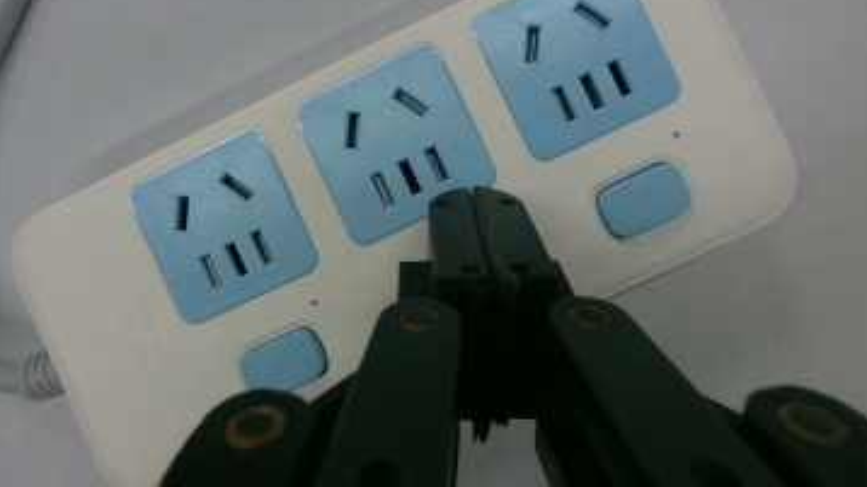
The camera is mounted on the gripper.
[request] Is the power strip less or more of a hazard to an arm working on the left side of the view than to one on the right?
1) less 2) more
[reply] 1
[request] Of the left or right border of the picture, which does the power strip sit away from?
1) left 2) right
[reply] 1
